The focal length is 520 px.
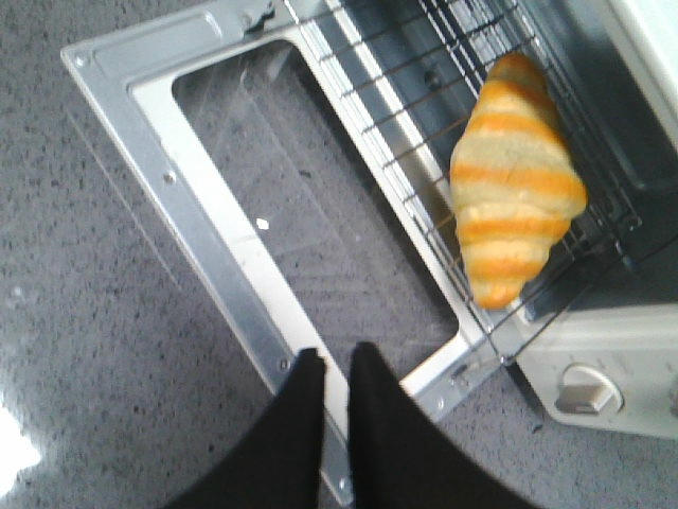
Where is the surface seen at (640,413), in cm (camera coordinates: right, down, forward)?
(17.2, 9.8, 30.4)

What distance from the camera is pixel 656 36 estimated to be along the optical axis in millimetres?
198

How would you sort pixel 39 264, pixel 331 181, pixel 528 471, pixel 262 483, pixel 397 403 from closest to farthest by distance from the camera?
1. pixel 262 483
2. pixel 397 403
3. pixel 39 264
4. pixel 331 181
5. pixel 528 471

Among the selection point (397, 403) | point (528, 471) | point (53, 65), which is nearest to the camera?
point (397, 403)

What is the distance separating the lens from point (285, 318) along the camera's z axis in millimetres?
289

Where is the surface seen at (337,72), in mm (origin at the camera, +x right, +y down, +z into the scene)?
(-4, -107, 328)

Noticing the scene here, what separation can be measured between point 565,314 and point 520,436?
4.80 inches

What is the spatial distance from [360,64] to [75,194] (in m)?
0.19

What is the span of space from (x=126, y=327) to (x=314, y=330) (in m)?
0.10

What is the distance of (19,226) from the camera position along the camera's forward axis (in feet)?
0.88

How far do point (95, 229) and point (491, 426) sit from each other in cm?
29.5

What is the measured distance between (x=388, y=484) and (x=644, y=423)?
0.30m

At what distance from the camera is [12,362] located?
0.26m

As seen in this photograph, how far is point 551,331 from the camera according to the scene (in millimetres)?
328

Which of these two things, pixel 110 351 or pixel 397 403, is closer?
pixel 397 403

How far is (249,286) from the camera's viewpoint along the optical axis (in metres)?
0.28

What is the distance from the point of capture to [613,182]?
418 millimetres

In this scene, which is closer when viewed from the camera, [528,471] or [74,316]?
[74,316]

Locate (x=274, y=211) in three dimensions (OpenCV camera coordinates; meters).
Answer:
(-0.044, -0.021, 0.335)

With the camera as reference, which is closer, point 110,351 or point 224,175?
point 110,351

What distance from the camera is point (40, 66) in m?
0.29

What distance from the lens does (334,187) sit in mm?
357

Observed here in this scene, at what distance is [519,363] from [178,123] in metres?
0.27
